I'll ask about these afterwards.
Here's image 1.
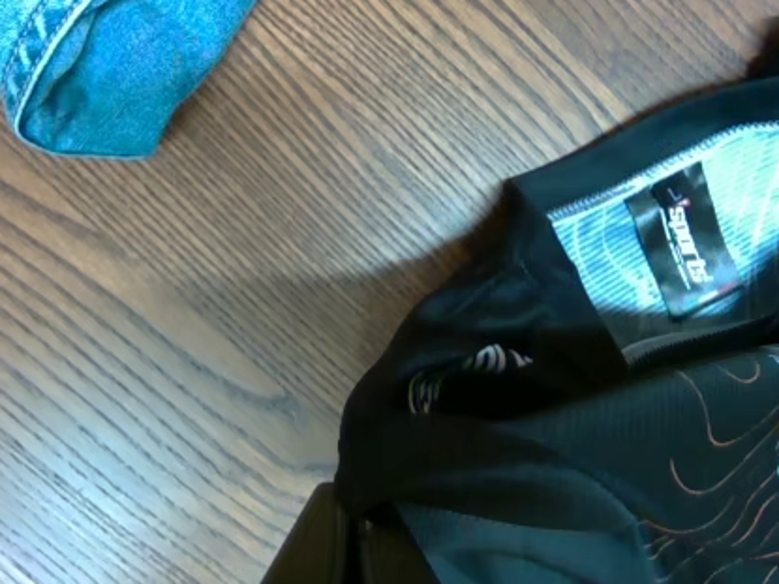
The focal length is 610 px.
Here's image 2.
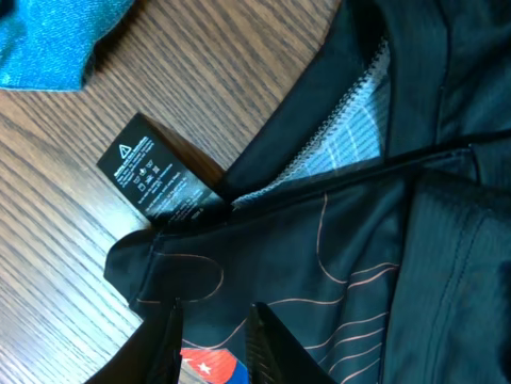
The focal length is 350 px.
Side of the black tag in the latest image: left.
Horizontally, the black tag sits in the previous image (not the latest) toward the right.
